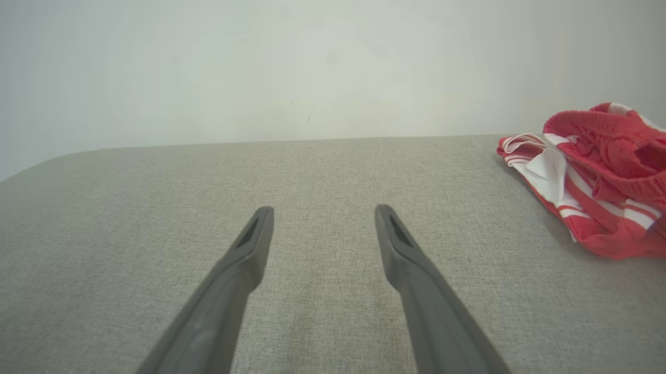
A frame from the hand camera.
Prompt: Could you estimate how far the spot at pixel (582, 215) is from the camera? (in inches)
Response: 7.6 inches from the camera.

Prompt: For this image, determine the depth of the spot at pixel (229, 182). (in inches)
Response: The depth is 12.4 inches.

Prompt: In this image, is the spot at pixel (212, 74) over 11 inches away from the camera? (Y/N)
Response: Y

